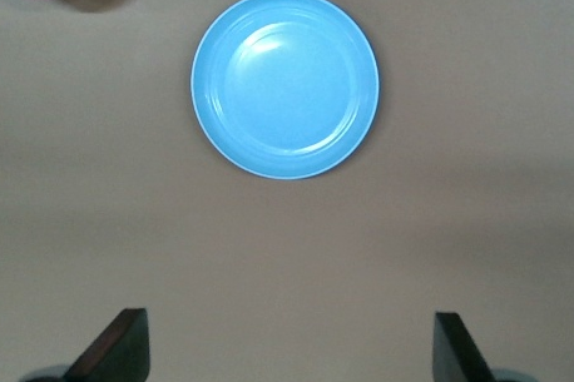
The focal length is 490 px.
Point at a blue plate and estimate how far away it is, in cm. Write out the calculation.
Location: (283, 73)
Opposite edges: (191, 85), (379, 85)
Size in pixels = 379 - 191 = 188 px
True size: about 20.0 cm
Depth = focal length * true size / size in pixels = 490 * 20.0 / 188 = 52.1 cm
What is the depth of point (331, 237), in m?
0.561
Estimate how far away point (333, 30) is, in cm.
51.5
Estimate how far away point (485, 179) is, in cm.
54.5
